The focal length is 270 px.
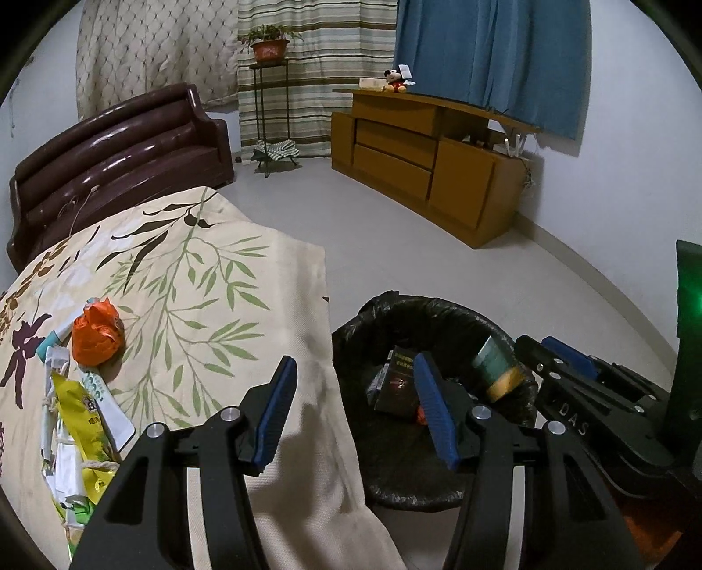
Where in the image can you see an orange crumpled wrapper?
(94,333)

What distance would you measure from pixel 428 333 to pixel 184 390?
0.29m

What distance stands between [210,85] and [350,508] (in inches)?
110.04

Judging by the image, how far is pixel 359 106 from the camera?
4.523ft

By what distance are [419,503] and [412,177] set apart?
149.1 cm

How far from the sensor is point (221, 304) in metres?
0.17

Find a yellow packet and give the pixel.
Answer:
(79, 417)

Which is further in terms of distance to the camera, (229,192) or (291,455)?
(229,192)

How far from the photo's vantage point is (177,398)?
12.1 centimetres

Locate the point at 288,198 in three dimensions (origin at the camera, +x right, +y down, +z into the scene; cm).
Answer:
(-42.7, -62.2, 162.0)

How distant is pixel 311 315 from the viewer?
0.20 m

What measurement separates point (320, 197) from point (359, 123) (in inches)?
22.26

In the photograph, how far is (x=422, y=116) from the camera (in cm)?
108.3

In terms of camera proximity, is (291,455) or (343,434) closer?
(291,455)

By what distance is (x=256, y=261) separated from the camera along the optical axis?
207 millimetres

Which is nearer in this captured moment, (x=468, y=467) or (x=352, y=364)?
(x=468, y=467)

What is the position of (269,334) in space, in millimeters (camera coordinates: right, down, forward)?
(-52, 24, 159)

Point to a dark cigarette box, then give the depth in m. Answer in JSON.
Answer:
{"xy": [395, 386], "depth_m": 0.321}

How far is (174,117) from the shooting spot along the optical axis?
1511 millimetres

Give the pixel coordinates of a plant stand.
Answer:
(271,64)

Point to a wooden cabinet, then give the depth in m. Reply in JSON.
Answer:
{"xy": [421, 158], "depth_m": 1.261}

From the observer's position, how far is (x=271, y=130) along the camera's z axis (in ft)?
6.18

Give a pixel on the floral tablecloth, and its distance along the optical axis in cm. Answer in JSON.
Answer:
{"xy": [211, 281], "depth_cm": 18.7}
